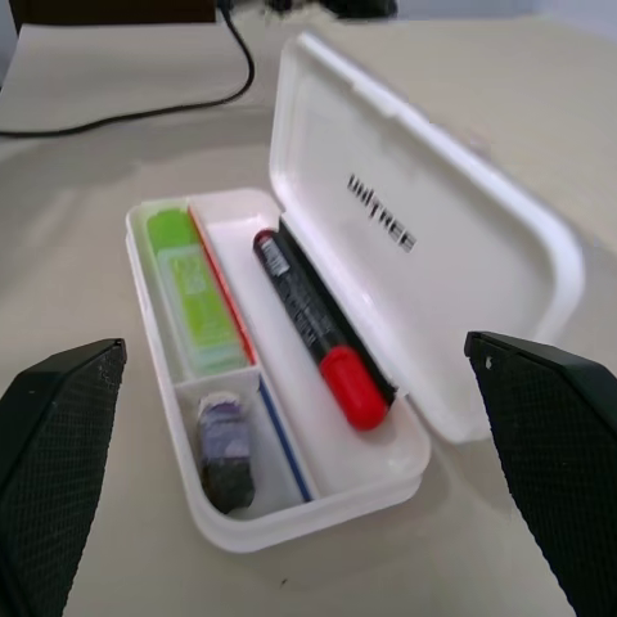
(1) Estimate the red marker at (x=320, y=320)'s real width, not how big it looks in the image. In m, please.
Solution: 0.015
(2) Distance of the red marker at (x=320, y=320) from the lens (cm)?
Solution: 20.7
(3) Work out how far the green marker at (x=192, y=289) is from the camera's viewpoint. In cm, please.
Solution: 22.5
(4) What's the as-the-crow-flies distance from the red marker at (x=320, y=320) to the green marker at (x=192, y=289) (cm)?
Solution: 5.9
